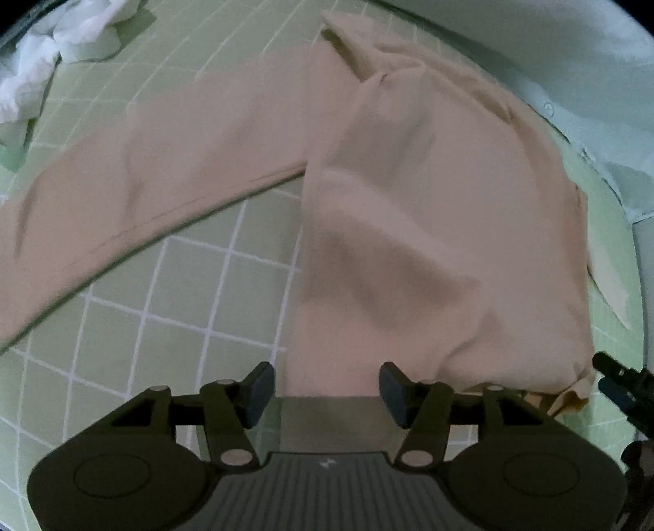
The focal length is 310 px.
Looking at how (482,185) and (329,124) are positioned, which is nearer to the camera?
(329,124)

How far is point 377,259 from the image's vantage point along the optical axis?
0.189 metres

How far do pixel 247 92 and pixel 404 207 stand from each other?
152 mm

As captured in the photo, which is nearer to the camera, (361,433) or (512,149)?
(361,433)

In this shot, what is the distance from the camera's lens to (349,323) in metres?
0.184

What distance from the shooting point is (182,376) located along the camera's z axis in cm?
14.9

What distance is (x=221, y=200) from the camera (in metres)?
0.172

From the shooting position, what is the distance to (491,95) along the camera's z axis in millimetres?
316

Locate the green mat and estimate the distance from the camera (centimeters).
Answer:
(172, 311), 15.3 centimeters

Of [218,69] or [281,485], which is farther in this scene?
[218,69]

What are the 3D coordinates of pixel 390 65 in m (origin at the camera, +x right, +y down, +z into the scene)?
(0.058, -0.246, 0.249)

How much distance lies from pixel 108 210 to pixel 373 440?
221 millimetres

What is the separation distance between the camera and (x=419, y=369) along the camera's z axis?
181 mm

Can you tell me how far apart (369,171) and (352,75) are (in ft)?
0.380

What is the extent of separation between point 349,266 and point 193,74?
0.661 ft

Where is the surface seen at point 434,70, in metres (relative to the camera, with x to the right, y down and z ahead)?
(0.118, -0.276, 0.277)

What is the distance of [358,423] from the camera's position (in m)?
0.178

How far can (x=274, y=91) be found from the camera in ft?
0.647
